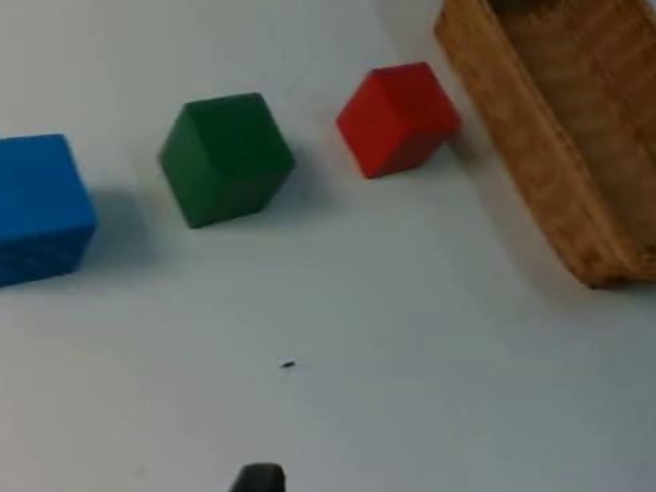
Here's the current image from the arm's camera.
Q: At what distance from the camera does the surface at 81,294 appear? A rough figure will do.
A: Estimated at 41 cm.
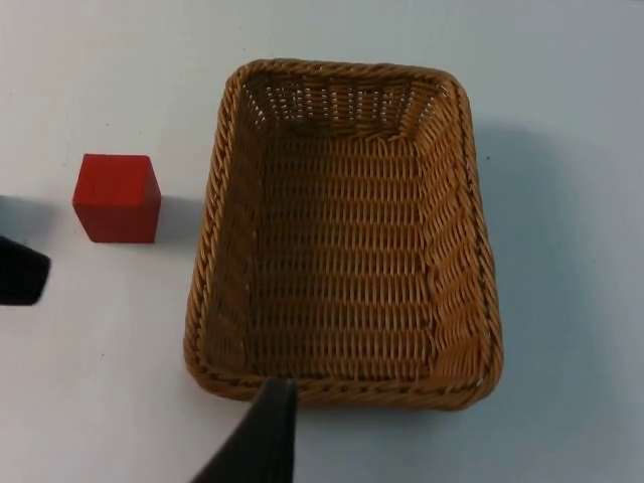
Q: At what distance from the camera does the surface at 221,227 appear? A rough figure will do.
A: Estimated at 43 cm.
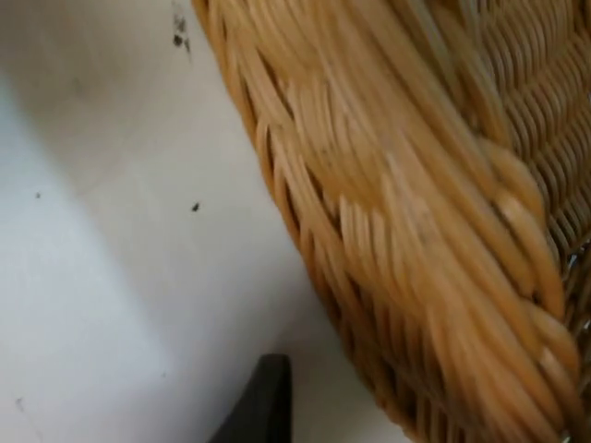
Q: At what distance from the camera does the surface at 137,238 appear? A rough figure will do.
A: Estimated at 12 cm.
